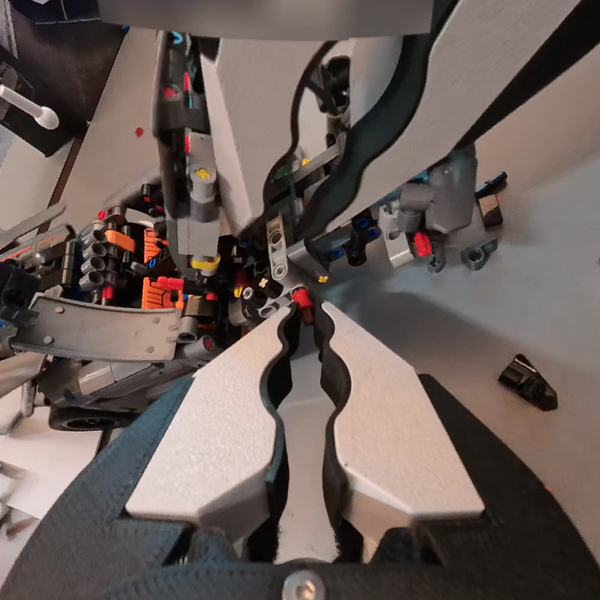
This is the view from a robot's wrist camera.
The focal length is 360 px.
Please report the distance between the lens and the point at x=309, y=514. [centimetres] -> The camera is 16 cm from the point at x=309, y=514.
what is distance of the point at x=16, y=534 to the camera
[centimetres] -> Its depth is about 24 cm.
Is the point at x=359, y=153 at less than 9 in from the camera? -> Yep
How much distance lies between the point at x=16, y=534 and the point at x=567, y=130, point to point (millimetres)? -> Approximately 410 mm.
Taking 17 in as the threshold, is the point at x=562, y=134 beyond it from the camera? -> Nope
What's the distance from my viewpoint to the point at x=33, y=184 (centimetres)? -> 44 cm from the camera.
